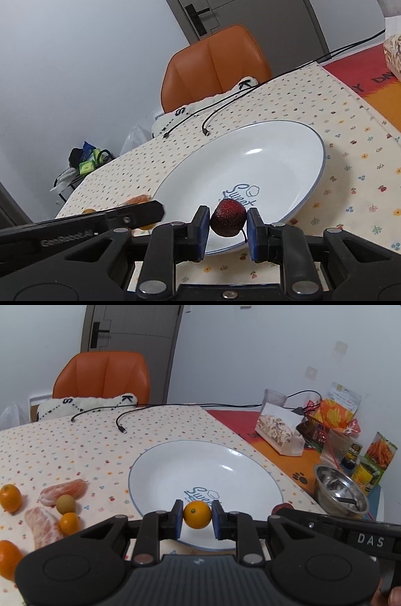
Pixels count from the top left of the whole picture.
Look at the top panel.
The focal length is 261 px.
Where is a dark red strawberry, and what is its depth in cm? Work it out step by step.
Location: (228, 217)
Opposite edges: (222, 236), (235, 199)
Size in pixels = √((235 − 222)² + (236 − 199)²) = 39 px
Physical size ≈ 2.1 cm
Depth = focal length × physical size / size in pixels = 261 × 2.1 / 39 = 14.1 cm
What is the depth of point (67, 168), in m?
2.054
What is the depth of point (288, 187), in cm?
26.0
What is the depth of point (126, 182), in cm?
49.5
